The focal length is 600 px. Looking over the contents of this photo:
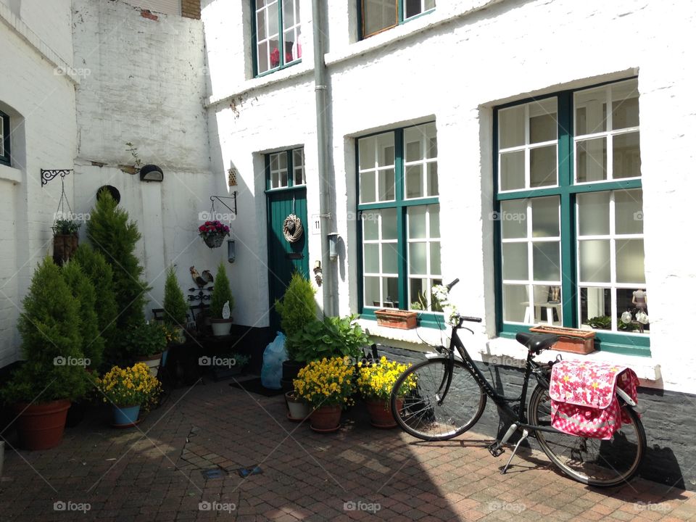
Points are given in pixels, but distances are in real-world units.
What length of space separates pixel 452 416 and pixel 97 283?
4.26m

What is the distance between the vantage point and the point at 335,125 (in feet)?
23.4

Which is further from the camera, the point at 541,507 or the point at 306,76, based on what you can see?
the point at 306,76

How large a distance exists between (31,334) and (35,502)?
166 centimetres

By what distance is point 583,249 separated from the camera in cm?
518

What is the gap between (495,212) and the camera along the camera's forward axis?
576 centimetres

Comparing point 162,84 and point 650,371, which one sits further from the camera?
point 162,84

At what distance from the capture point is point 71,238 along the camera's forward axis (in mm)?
6980

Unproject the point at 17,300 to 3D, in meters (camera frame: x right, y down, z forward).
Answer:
(-3.51, 0.42, 6.38)

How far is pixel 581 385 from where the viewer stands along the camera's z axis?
4.34 m

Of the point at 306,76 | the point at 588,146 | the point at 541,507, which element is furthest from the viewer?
the point at 306,76

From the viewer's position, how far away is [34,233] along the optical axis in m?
6.63

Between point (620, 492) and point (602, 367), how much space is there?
0.97 metres

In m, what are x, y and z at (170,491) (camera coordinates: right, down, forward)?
(-1.38, 1.79, 4.66)

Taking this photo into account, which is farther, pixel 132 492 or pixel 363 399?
pixel 363 399

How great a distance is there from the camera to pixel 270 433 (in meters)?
6.01

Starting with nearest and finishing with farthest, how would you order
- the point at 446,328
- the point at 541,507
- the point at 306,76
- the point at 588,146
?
the point at 541,507
the point at 588,146
the point at 446,328
the point at 306,76

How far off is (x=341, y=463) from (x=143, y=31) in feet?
21.9

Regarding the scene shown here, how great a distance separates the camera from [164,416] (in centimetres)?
668

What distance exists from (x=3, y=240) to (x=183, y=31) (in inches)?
172

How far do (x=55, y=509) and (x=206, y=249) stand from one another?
194 inches

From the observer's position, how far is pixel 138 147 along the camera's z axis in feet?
27.5

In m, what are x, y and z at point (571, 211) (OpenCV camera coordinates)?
(1.93, -0.43, 5.18)
